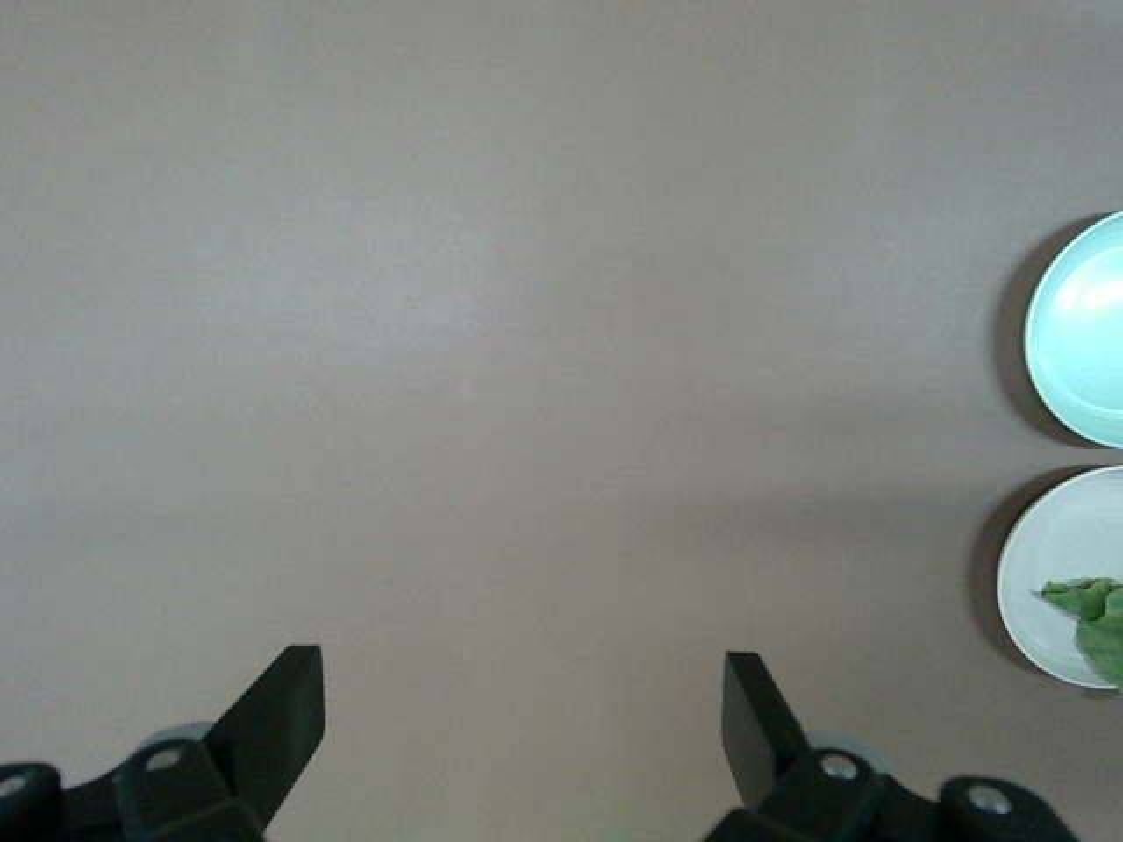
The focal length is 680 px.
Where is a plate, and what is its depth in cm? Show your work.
Location: (1074, 320)
Edge pixels: (1073, 239), (1073, 430)
Apparent size = 430 - 239 = 191 px
Real size: about 15.6 cm
Depth = focal length * real size / apparent size = 680 * 15.6 / 191 = 55.5 cm
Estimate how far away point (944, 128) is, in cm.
55.6
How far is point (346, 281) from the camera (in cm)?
59.8
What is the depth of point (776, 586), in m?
0.61
